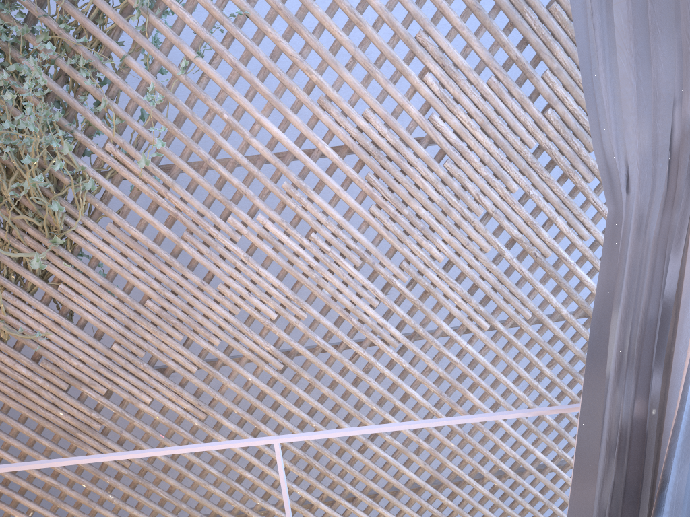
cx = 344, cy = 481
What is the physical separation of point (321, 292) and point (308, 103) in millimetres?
678

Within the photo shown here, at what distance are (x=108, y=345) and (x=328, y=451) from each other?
1.97 m

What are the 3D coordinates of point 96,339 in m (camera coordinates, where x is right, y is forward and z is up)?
(-1.05, 2.34, 0.60)

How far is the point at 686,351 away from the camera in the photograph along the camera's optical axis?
2.48 ft

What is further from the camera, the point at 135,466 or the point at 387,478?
the point at 135,466

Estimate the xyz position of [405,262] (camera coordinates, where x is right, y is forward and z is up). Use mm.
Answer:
(256, 2354, 928)

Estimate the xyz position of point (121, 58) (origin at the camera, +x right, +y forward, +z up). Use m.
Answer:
(-0.79, 1.95, 1.49)

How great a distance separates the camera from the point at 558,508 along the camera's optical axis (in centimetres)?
294

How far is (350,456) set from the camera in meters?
4.04

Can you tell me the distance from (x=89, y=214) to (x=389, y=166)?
1204 millimetres

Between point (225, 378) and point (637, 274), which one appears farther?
point (225, 378)

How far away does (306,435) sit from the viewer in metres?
0.91

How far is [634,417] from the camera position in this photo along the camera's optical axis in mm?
792

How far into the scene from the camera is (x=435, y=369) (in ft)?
8.38

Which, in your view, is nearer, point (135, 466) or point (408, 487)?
point (408, 487)

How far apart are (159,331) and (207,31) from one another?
1076 mm

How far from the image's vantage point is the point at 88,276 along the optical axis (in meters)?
2.28

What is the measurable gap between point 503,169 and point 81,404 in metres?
2.03

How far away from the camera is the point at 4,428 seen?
3.92 meters

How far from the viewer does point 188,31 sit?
3006mm

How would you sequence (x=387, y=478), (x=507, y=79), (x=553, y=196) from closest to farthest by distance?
1. (x=507, y=79)
2. (x=553, y=196)
3. (x=387, y=478)

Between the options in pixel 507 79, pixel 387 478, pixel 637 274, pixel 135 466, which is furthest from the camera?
pixel 135 466

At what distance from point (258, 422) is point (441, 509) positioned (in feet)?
3.49
